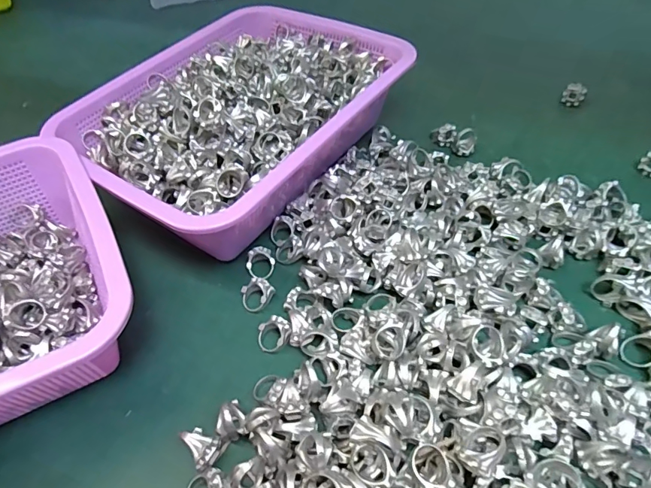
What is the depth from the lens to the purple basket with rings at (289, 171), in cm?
42.4
